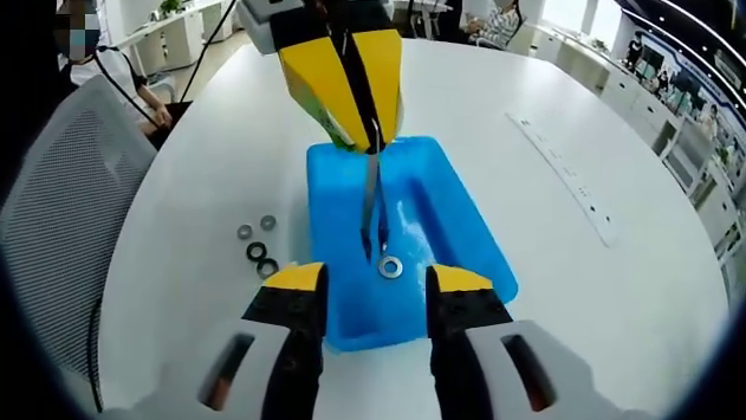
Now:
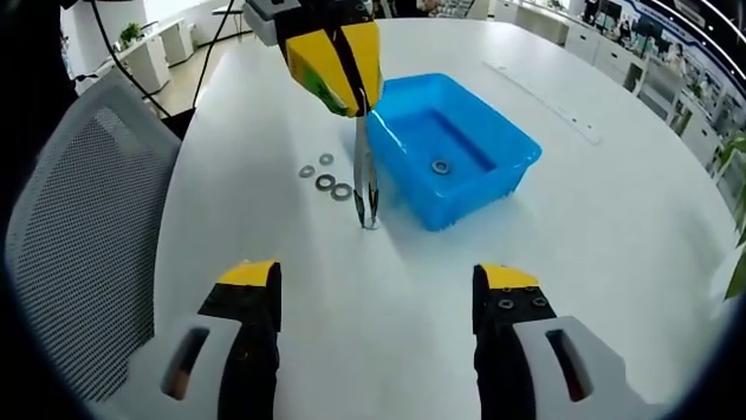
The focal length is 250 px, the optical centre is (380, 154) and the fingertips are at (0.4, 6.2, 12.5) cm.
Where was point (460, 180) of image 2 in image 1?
[409, 291]
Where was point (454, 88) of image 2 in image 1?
[442, 162]
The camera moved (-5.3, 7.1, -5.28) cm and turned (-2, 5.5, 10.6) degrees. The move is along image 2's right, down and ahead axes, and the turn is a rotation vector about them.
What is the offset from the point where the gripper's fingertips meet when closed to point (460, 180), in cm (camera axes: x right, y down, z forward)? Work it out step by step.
Same point in image 1: (409, 291)
Lens distortion: too large to triangulate
Depth ~ 23.3 cm
Right of the camera ~ 7.8 cm
Down from the camera ~ 2.5 cm
From the fingertips = (right, down, depth) - fingertips = (7.8, 2.5, 23.3) - (0.4, 6.2, 12.5) = (7.4, -3.7, 10.8) cm
Between the fingers? no
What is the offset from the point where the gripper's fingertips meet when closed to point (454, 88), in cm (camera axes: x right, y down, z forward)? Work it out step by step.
Same point in image 1: (442, 162)
Lens distortion: too large to triangulate
Depth ~ 28.1 cm
Right of the camera ~ 8.9 cm
Down from the camera ~ -7.9 cm
From the fingertips = (right, down, depth) - fingertips = (8.9, -7.9, 28.1) - (0.4, 6.2, 12.5) = (8.5, -14.1, 15.6) cm
Between the fingers? no
